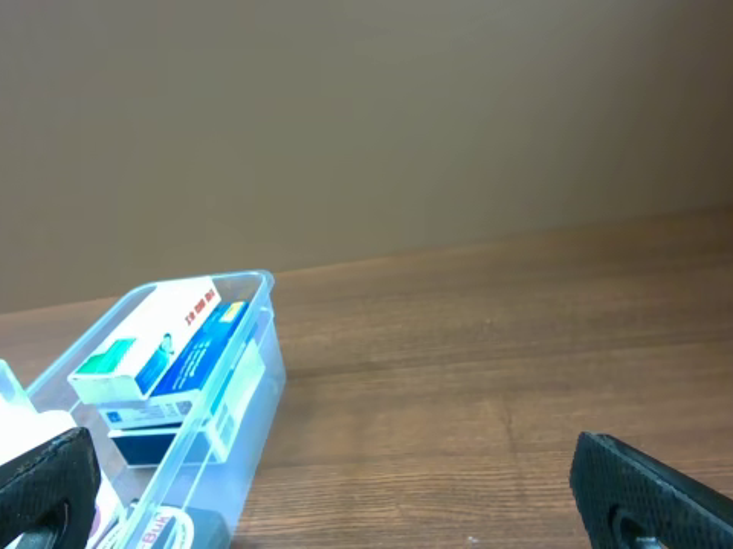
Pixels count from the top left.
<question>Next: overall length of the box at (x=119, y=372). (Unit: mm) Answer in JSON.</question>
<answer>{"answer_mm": 125}</answer>
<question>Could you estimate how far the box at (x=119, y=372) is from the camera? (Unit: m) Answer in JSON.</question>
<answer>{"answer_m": 0.305}</answer>
